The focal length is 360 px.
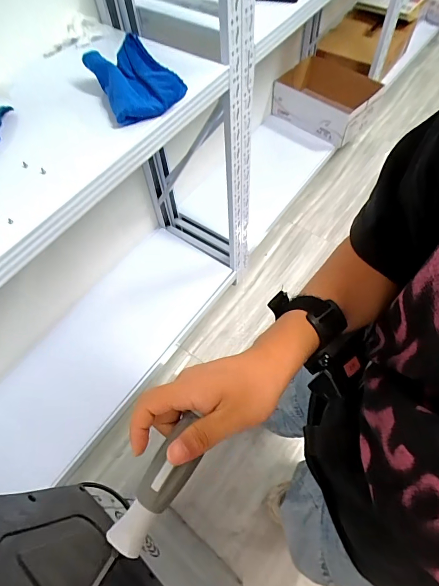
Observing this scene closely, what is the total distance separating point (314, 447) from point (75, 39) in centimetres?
99.4

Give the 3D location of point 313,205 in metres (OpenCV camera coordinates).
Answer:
(0.460, -0.426, 1.782)

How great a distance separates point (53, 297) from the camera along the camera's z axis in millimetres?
1275

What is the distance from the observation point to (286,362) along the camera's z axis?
302mm

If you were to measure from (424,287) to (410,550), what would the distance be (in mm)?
194

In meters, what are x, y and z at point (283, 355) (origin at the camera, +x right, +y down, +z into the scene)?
(0.053, 0.052, 0.306)

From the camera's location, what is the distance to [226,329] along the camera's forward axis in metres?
1.481

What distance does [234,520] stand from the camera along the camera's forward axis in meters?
1.137

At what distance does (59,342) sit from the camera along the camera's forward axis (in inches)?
52.71

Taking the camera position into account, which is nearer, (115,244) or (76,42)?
(76,42)

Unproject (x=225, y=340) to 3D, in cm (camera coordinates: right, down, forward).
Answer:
(2.2, 19.1, 145.9)

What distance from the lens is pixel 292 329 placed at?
0.325m

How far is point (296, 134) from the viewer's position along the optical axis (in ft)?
5.877

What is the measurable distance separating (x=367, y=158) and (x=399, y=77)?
0.675 metres

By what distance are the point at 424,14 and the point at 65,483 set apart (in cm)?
296.8

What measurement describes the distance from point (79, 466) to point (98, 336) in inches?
17.80

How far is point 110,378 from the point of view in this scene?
143.8cm

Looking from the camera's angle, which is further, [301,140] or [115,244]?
[301,140]

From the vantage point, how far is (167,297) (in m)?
1.470

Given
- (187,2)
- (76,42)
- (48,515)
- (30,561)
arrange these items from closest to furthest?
(30,561) < (48,515) < (187,2) < (76,42)

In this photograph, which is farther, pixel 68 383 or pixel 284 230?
pixel 284 230

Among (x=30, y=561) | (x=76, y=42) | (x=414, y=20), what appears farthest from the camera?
(x=414, y=20)

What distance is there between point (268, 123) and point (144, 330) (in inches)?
47.54
